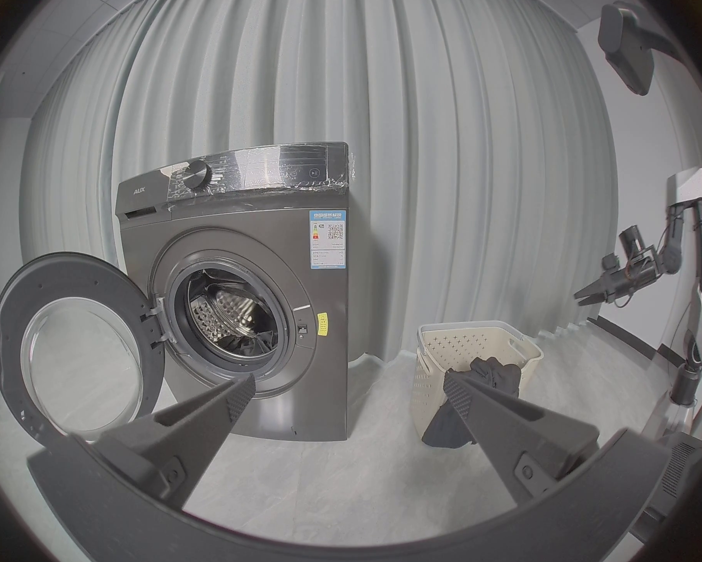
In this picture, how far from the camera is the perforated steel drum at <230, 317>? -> 0.715 m
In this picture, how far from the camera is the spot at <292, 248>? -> 0.371 m
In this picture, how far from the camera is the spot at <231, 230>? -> 0.352 m
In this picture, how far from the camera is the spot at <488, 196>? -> 0.746 m
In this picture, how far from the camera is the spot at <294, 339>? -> 0.440 m
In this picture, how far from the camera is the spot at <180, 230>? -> 0.339 m
